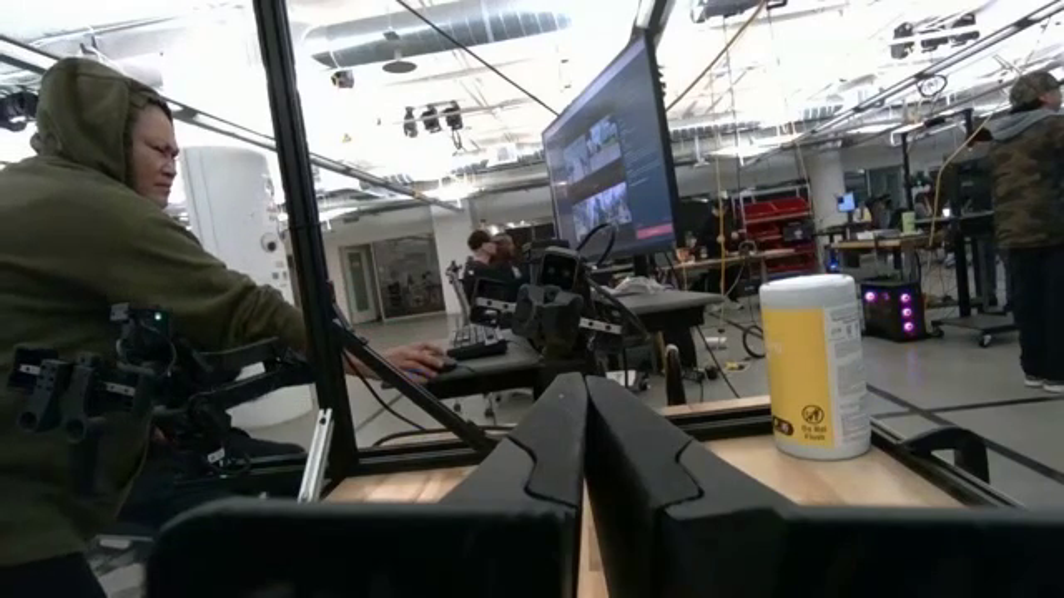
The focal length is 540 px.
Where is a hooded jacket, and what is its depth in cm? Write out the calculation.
Location: (1028, 132)
Edges: (1026, 112), (1026, 246)
Size in pixels = 246 - 112 = 134 px
True size ≈ 75.5 cm
Distance = focal length * true size / size in pixels = 540 * 75.5 / 134 = 304.3 cm
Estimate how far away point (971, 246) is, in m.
4.009
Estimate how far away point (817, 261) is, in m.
5.112
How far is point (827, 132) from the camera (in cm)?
497.4
